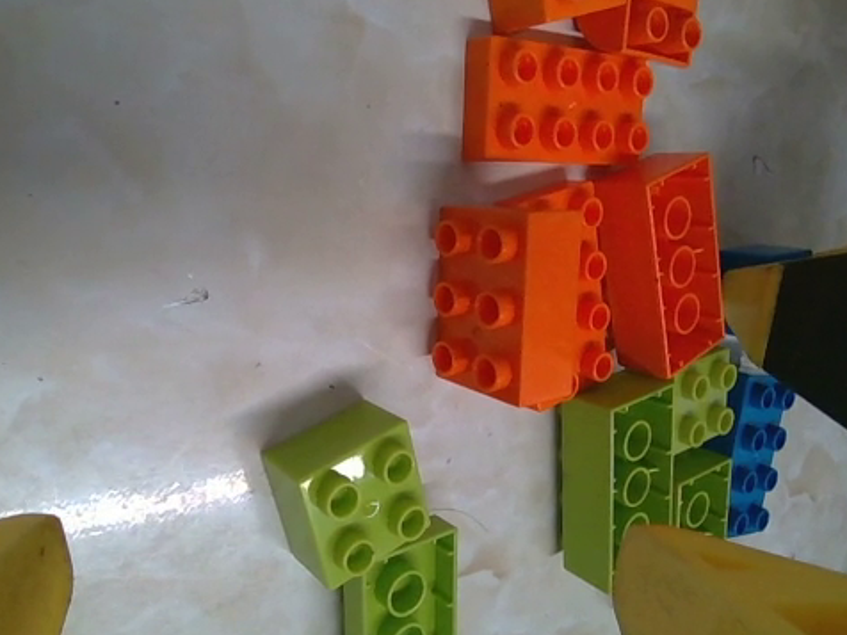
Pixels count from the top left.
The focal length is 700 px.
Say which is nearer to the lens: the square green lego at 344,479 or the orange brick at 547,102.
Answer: The square green lego
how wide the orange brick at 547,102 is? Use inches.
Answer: 1.2 in
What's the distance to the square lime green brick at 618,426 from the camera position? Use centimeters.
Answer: 21.6 cm
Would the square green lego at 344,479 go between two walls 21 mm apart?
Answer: No
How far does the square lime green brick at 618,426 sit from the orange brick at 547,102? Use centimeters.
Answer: 10.1 cm
